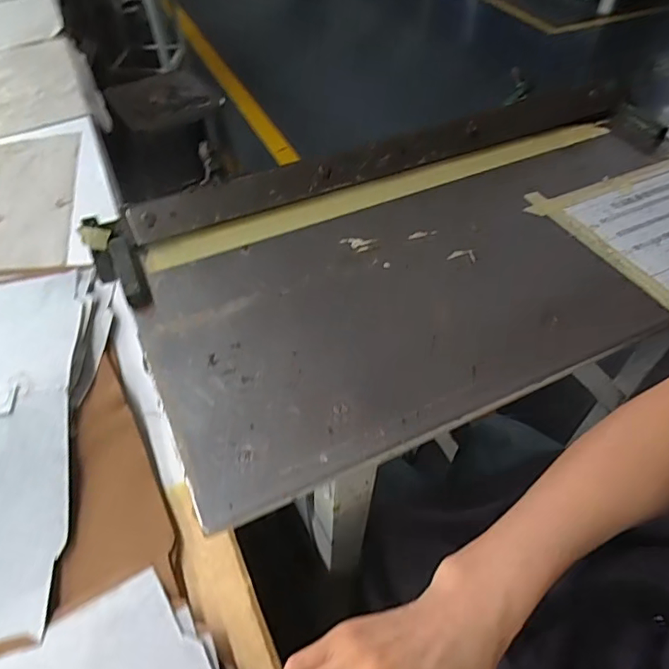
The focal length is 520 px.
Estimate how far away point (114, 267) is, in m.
0.45
